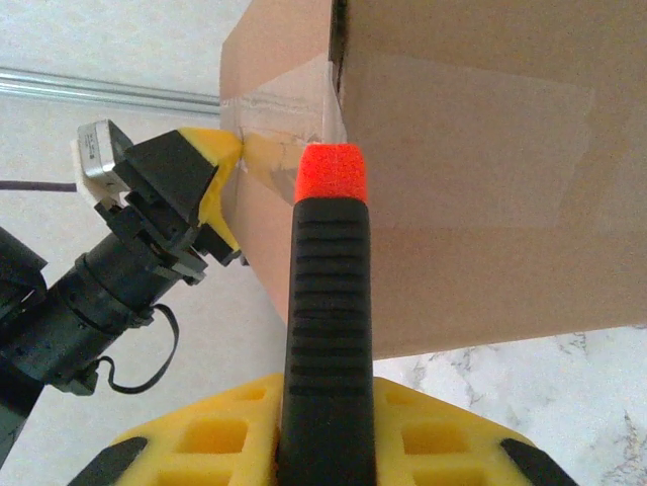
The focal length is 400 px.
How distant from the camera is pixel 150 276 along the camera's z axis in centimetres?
26.5

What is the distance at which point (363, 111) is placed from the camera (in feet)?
0.386

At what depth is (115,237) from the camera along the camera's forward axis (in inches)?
10.41

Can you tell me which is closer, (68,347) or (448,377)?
(68,347)

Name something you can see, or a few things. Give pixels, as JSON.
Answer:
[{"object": "tape", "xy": [275, 101]}]

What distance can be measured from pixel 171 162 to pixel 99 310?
11.1 centimetres

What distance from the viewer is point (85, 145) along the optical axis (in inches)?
10.94

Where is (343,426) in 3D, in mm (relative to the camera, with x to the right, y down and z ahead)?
(3, 27, 60)

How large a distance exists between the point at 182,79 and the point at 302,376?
0.815 m

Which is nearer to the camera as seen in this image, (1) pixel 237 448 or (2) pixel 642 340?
(1) pixel 237 448

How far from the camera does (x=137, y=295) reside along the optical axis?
0.873 feet

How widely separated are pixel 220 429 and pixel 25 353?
0.251 m

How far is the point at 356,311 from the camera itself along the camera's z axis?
0.070m

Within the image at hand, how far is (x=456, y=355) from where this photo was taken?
0.302 meters

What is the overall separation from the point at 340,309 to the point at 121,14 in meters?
0.691

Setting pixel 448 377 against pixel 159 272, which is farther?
pixel 448 377

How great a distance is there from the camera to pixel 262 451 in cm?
6.1

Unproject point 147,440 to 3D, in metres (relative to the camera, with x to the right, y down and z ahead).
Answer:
(-0.028, 0.031, 0.063)
